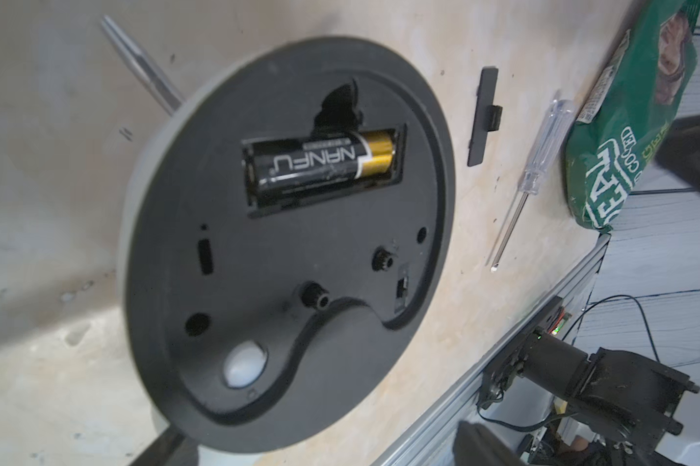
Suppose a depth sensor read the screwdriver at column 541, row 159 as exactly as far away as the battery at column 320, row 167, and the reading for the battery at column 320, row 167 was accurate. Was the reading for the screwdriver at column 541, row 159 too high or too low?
Too low.

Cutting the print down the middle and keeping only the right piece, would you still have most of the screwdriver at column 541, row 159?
Yes.

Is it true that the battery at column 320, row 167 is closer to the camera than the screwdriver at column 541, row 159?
Yes.

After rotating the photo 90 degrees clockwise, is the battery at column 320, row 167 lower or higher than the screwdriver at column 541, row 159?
Higher.

